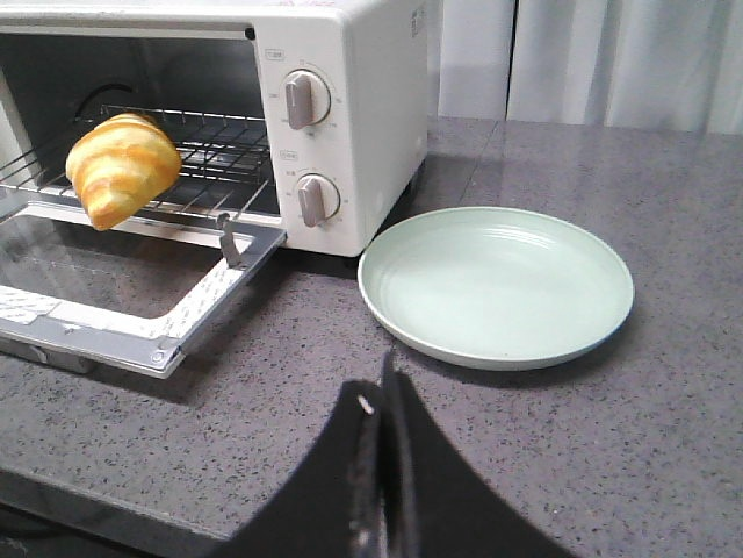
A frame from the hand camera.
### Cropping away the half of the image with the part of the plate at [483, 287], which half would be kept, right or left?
left

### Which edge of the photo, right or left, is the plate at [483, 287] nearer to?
right

